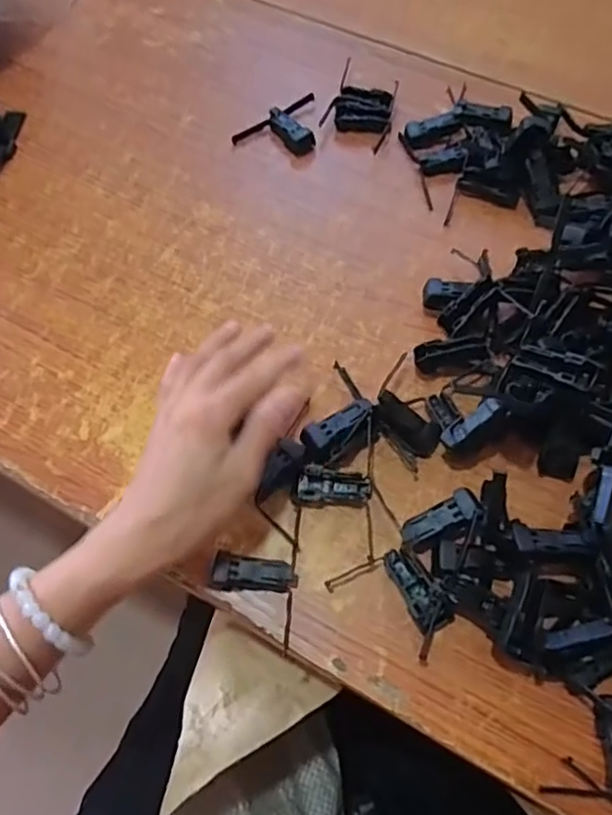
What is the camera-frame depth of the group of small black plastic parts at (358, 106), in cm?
53.0
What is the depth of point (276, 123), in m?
0.512
